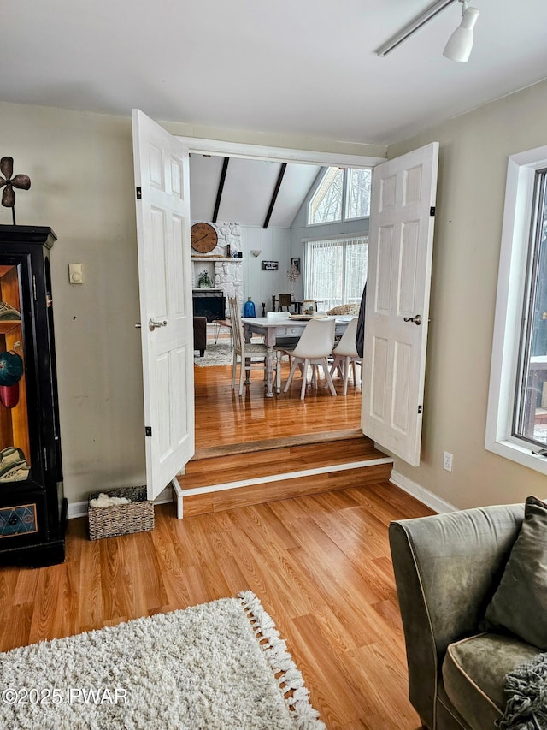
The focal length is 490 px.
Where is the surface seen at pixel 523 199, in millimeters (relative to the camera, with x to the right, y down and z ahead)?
(1257, -830, 2453)

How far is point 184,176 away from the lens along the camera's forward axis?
2.92 metres

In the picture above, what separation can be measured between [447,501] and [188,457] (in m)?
1.65

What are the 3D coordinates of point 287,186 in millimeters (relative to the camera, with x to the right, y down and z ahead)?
(281, -3545, 9727)

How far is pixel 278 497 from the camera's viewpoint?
334 centimetres

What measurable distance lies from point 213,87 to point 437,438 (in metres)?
2.40

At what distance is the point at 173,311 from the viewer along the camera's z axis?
2.84 metres

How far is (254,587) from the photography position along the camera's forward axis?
2352 mm

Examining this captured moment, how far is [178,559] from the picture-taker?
2.60 m

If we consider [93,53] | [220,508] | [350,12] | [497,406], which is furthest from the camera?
[220,508]

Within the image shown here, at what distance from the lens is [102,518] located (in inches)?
109

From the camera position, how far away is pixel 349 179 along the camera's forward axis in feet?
28.7

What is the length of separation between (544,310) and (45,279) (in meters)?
2.50

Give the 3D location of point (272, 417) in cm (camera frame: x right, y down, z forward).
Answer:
(-1, 46, 430)

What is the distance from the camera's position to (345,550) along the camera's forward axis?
2.71 metres

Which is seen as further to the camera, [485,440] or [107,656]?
[485,440]

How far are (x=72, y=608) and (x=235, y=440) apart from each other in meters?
1.61

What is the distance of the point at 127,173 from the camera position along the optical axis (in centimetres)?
287

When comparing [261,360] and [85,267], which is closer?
[85,267]

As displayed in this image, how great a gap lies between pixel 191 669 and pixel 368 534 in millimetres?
1381

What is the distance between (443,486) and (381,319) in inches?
46.4

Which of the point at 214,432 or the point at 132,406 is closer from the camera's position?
the point at 132,406

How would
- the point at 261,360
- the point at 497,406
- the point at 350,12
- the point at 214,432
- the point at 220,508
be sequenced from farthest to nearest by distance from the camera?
1. the point at 261,360
2. the point at 214,432
3. the point at 220,508
4. the point at 497,406
5. the point at 350,12
